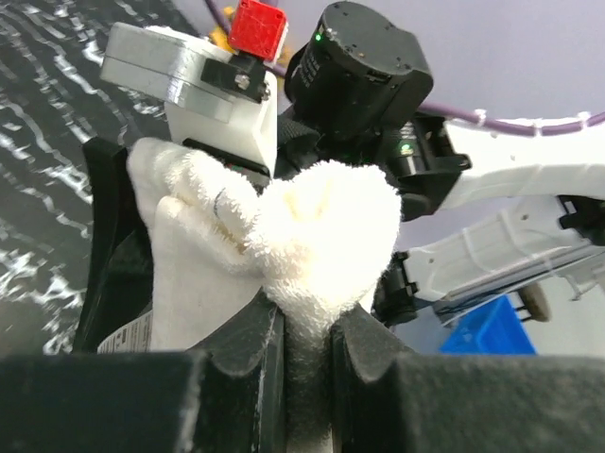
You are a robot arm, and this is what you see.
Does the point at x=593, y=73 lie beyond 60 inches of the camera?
no

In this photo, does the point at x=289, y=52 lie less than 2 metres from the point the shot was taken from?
yes

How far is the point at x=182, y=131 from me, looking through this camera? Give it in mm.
~162 millimetres

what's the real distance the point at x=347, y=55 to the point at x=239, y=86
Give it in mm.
~73 millimetres

